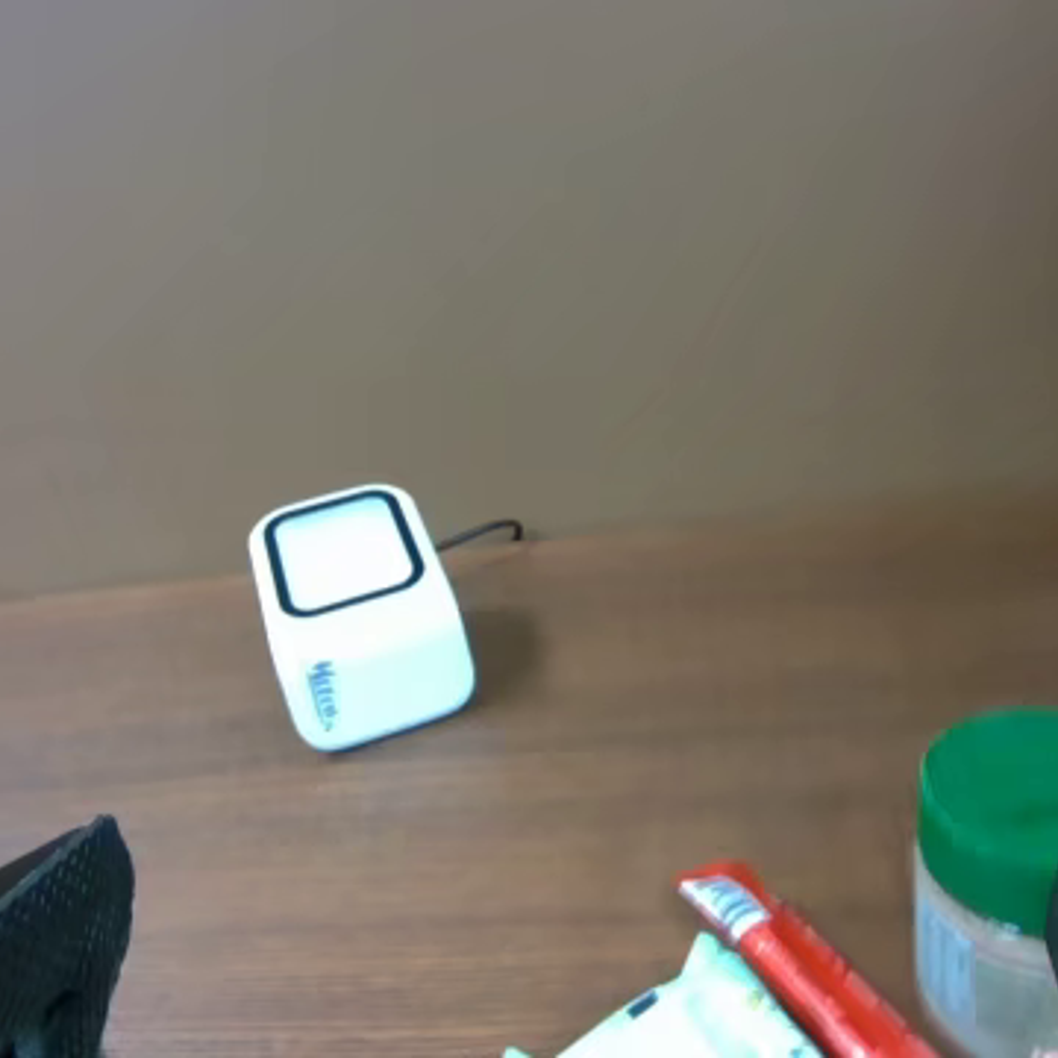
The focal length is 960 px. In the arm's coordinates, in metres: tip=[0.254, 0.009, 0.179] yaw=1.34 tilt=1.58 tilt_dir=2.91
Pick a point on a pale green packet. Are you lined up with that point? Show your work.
Pale green packet: at (706, 1015)
Going straight down, the gripper lands: below the picture
Offset right in the picture ≈ 0.010 m
Offset up in the picture ≈ 0.108 m
Picture right, in the arm's axes = (cos(yaw), sin(yaw)) = (cos(1.34), sin(1.34)) = (0.229, 0.973)
Picture up, in the arm's axes = (-sin(yaw), cos(yaw)) = (-0.973, 0.229)
Move = offset right × picture right + offset up × picture up = 0.010 × (0.229, 0.973) + 0.108 × (-0.973, 0.229) = (-0.103, 0.034) m
Goal = tip + move = (0.254, 0.009) + (-0.103, 0.034) = (0.151, 0.043) m
Distance to move = √((-0.103)² + 0.034²) = 0.108 m
Lined up (within 0.02 m)? 0.108 ≥ 0.02, so no
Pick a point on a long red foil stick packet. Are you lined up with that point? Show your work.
Long red foil stick packet: at (844, 1015)
Going straight down, the gripper lands: below the picture
Offset right in the picture ≈ 0.048 m
Offset up in the picture ≈ 0.116 m
Picture right, in the arm's axes = (cos(yaw), sin(yaw)) = (cos(1.34), sin(1.34)) = (0.229, 0.973)
Picture up, in the arm's axes = (-sin(yaw), cos(yaw)) = (-0.973, 0.229)
Move = offset right × picture right + offset up × picture up = 0.048 × (0.229, 0.973) + 0.116 × (-0.973, 0.229) = (-0.102, 0.073) m
Goal = tip + move = (0.254, 0.009) + (-0.102, 0.073) = (0.152, 0.082) m
Distance to move = √((-0.102)² + 0.073²) = 0.125 m
Lined up (within 0.02 m)? 0.125 ≥ 0.02, so no
